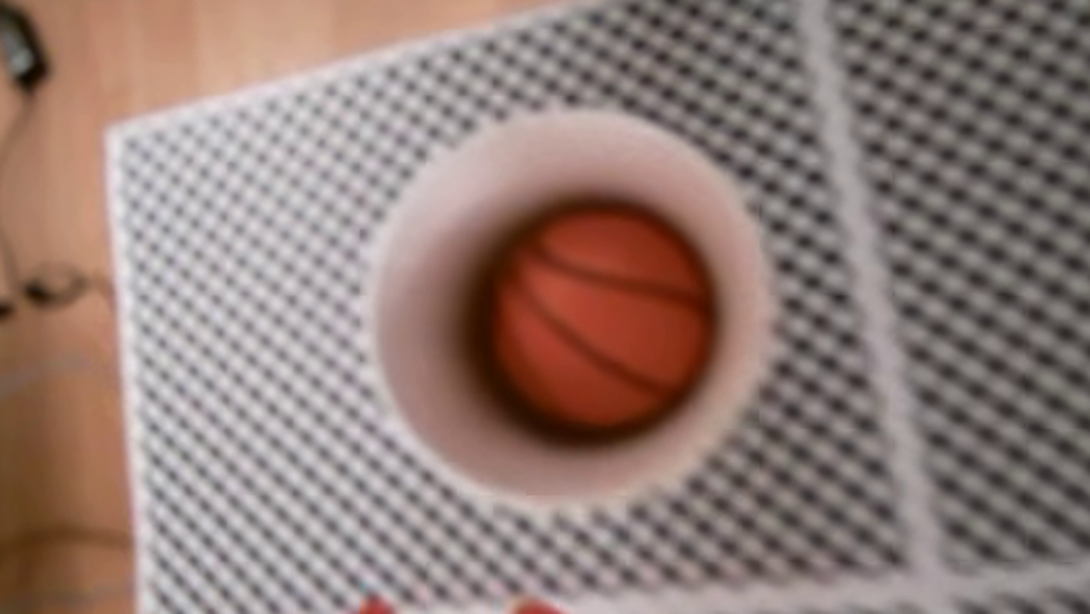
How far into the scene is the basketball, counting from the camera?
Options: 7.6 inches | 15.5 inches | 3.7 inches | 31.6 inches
7.6 inches
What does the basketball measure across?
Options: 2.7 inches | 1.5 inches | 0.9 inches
2.7 inches
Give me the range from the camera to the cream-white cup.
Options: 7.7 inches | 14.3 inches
7.7 inches
